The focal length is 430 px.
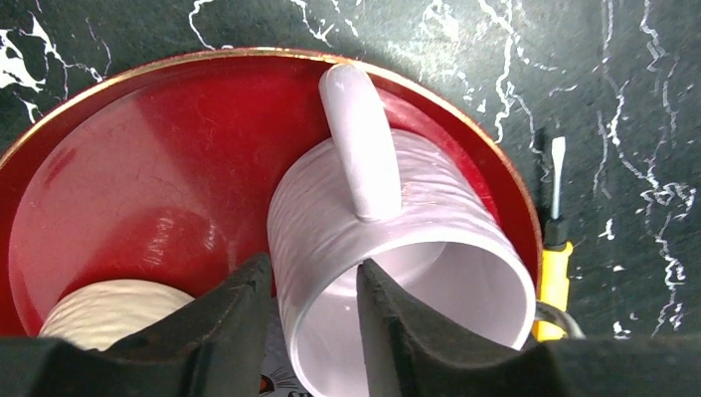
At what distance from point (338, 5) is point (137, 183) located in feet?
0.404

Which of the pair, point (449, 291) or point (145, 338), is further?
point (449, 291)

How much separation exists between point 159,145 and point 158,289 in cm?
7.6

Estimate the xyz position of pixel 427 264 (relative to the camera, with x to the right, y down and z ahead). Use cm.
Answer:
(4.0, 3.5, 23.4)

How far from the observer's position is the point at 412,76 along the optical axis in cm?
20.2

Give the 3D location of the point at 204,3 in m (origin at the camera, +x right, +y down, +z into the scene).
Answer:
(-0.059, -0.079, 0.172)

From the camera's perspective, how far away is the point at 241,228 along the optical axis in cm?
22.1

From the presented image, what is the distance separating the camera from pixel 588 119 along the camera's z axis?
0.753 feet

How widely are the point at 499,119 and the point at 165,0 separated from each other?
0.162m

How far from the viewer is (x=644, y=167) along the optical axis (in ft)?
0.820

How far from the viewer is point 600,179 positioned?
249 mm

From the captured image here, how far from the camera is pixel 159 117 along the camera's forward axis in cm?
18.6

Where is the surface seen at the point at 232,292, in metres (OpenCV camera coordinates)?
(-0.028, 0.022, 0.101)

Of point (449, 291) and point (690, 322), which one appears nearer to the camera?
point (449, 291)

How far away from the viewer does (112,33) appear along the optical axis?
0.558ft

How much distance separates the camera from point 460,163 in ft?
0.736

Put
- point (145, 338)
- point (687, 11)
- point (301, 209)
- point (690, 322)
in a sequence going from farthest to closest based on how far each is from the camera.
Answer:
point (690, 322) > point (687, 11) > point (301, 209) > point (145, 338)

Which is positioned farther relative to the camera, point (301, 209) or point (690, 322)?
point (690, 322)

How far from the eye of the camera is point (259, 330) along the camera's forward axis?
0.370ft

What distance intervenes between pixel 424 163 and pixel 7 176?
17.3 cm

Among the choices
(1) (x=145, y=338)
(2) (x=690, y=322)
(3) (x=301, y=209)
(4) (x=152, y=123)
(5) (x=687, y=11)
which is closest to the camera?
(1) (x=145, y=338)

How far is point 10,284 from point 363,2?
0.226 meters

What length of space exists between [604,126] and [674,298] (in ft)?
0.529
